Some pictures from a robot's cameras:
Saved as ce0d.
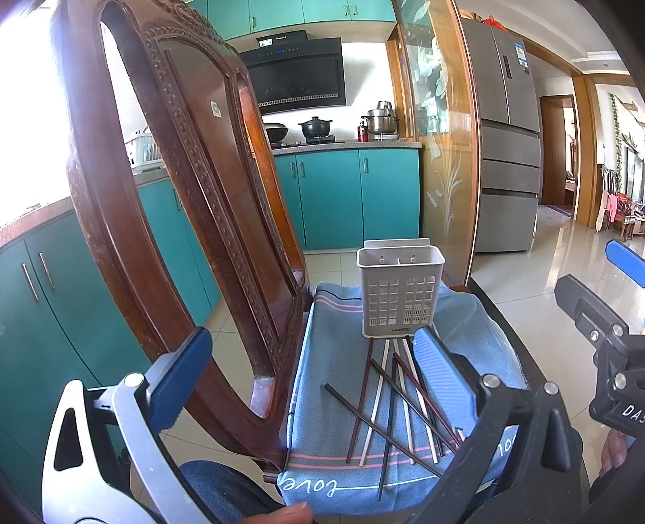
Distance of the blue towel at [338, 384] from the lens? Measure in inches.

~14.0 inches

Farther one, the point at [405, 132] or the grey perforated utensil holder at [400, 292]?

The point at [405, 132]

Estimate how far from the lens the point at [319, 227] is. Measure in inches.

~69.8 inches

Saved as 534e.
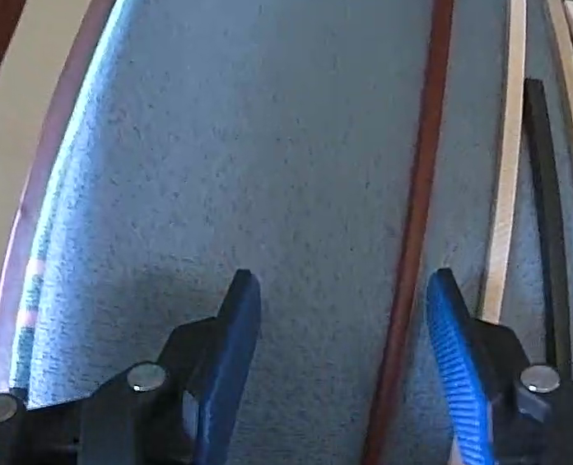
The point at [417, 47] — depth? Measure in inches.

~6.5 inches

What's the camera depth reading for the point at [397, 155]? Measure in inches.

~5.9 inches

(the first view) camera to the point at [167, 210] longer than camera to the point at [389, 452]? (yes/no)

Yes

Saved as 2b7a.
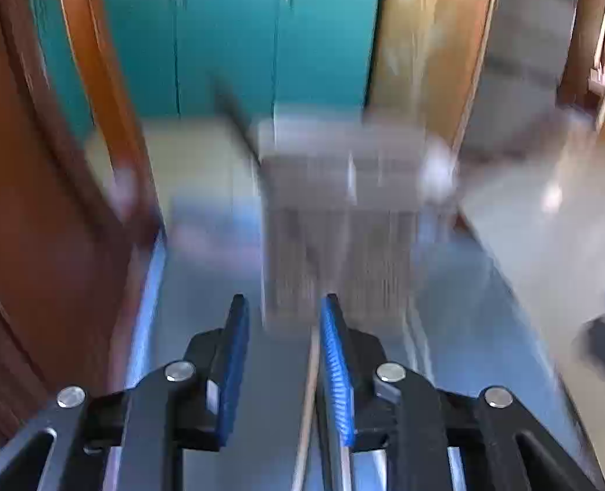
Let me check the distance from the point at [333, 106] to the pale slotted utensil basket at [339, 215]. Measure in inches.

~57.9 inches

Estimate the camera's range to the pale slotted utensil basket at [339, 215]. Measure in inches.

~9.0 inches

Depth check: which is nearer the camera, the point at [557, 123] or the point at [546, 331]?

The point at [546, 331]

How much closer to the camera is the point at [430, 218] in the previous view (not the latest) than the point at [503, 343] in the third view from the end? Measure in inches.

7.9 inches

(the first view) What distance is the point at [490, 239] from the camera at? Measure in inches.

~58.8 inches

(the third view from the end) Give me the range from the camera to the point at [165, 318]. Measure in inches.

~5.7 inches

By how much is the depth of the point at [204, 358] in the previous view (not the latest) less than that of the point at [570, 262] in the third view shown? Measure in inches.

42.7 inches

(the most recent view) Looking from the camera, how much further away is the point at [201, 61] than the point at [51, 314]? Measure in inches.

~45.5 inches

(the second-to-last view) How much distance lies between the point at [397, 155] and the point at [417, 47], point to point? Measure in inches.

~1.8 inches

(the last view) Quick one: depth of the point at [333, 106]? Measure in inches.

~61.3 inches

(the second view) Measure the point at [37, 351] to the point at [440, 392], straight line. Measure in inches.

~4.0 inches

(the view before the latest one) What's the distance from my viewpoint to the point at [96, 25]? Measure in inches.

~7.1 inches

